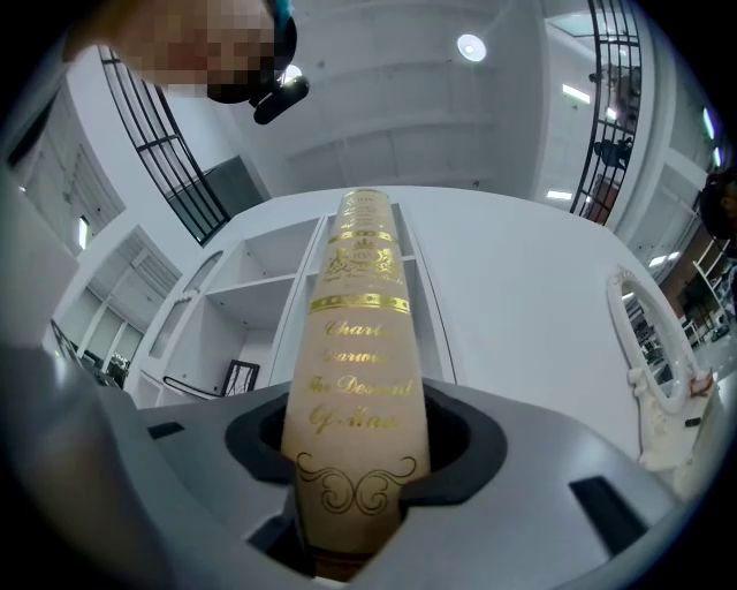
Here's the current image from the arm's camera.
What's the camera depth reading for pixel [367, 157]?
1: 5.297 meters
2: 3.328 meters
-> 2
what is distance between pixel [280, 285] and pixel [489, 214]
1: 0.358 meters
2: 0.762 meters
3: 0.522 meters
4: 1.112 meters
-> 4
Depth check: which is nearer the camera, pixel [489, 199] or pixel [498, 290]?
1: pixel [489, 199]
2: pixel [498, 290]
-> 2
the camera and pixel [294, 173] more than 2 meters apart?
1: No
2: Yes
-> 2
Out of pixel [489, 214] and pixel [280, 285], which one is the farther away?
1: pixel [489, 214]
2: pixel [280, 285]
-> 1
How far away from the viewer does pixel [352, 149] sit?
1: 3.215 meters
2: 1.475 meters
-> 1
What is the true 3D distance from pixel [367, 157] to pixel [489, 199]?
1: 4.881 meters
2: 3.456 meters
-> 2
